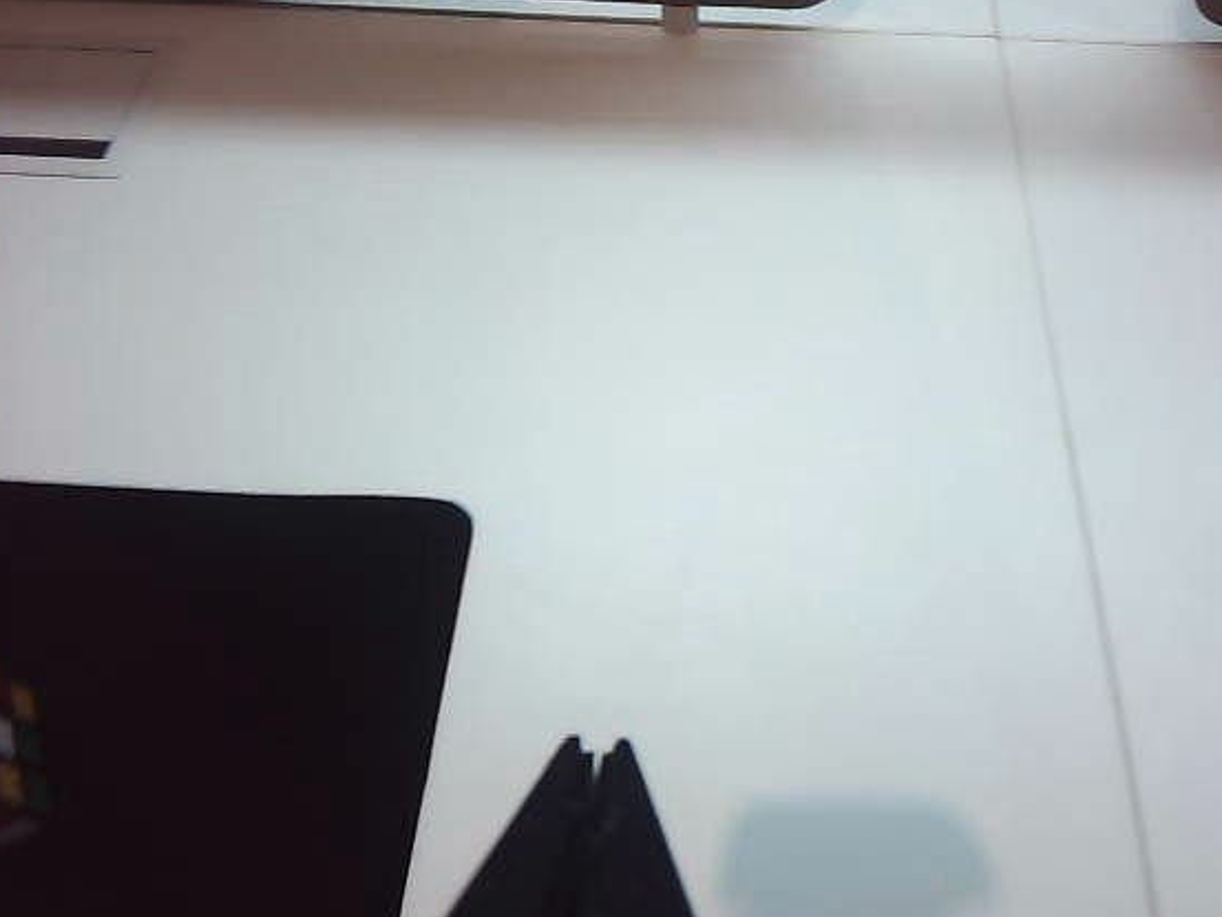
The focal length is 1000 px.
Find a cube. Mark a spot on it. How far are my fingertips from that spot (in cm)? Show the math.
Where the fingertips would meet: pixel (601, 783), depth: about 9.6 cm
Cube: pixel (12, 787), depth: about 35.3 cm
Ahead = object depth - fingertip depth = 35.3 - 9.6 = 25.7 cm
Right of the fingertips: about -23.1 cm
Down from the fingertips: about 10.2 cm
Straight-line distance = sqrt(ahead^2 + right^2 + down^2) = sqrt(25.7^2 + (-23.1)^2 + 10.2^2) = 36.0 cm
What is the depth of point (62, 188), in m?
0.56
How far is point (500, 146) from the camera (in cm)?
58.1
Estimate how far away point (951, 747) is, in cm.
39.2
